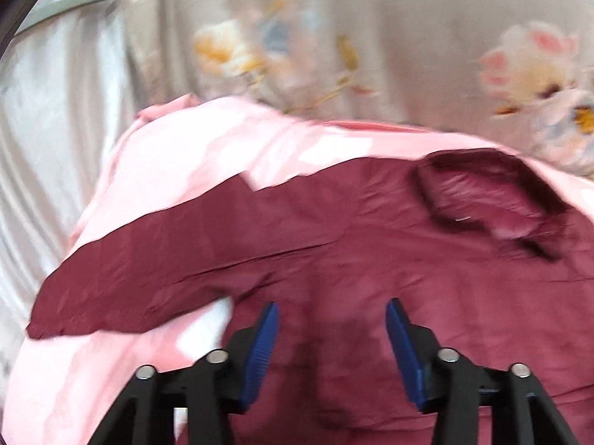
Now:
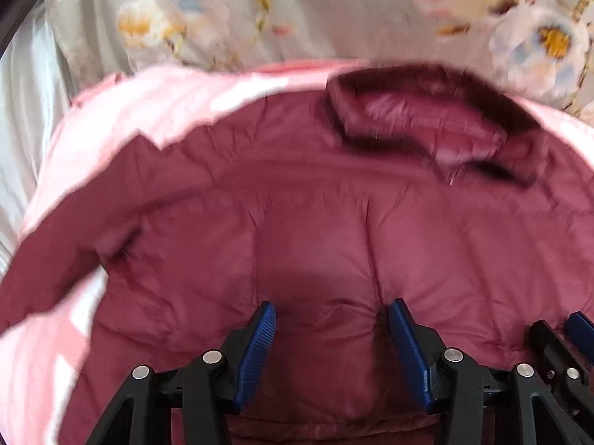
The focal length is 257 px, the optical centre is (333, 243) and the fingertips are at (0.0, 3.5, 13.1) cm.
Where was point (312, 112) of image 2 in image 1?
[403, 184]
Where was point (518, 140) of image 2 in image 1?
[552, 221]
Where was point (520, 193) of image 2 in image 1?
[550, 265]
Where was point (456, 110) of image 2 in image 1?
[508, 190]
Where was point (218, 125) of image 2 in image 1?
[320, 181]
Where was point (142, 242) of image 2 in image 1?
[275, 288]
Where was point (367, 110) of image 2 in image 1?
[447, 189]
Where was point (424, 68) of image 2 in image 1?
[488, 154]
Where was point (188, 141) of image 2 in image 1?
[294, 193]
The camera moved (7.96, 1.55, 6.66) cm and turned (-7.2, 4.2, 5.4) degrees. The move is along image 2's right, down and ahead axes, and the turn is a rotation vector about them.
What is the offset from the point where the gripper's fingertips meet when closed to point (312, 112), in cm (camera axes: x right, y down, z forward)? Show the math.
Match in image 1: (403, 184)
Lens distortion: too large to triangulate
Estimated depth ≈ 23.8 cm
Right of the camera ≈ -2.1 cm
Down from the camera ≈ -13.3 cm
Offset = (right, down, depth) - fingertips = (-2.1, -13.3, 23.8) - (0.0, 3.5, 13.1) = (-2.1, -16.8, 10.7) cm
Would the fingertips close on that exact spot? no
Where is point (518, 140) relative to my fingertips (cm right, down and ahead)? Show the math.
Match in image 1: (552, 221)
Lens distortion: too large to triangulate
Estimated depth ≈ 19.4 cm
Right of the camera ≈ 18.7 cm
Down from the camera ≈ -10.4 cm
Offset = (right, down, depth) - fingertips = (18.7, -10.4, 19.4) - (0.0, 3.5, 13.1) = (18.7, -13.9, 6.3) cm
Would the fingertips close on that exact spot? no
